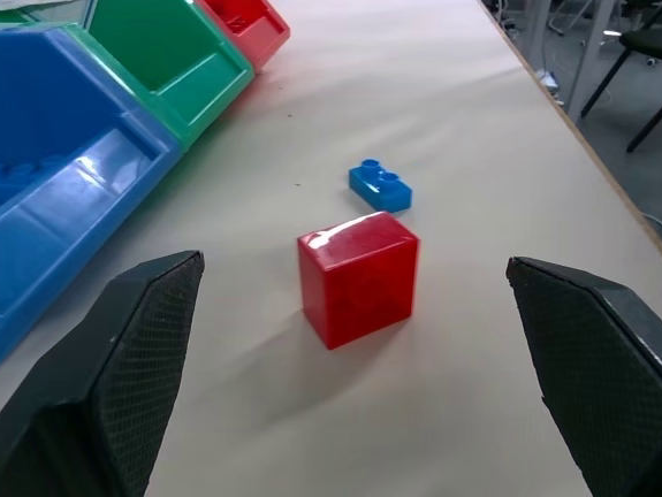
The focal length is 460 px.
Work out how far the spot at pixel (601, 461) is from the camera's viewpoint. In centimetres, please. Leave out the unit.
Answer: 7.0
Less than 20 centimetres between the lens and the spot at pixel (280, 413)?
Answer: Yes
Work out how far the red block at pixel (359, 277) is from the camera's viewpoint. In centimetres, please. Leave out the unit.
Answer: 13.6
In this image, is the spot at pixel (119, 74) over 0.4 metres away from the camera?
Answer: No
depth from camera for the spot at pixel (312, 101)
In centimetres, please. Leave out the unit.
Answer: 33.7
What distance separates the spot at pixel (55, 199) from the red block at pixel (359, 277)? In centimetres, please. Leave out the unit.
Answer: 10.3
